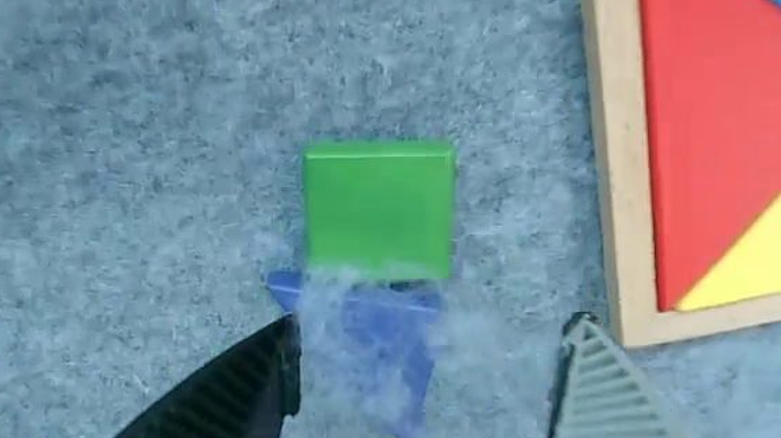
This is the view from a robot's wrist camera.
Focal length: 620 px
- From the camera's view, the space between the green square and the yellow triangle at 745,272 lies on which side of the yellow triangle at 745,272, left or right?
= left
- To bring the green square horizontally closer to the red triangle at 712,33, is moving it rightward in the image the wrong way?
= no
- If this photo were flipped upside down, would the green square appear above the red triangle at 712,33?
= yes
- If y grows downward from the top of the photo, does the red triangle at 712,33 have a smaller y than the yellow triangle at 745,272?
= yes
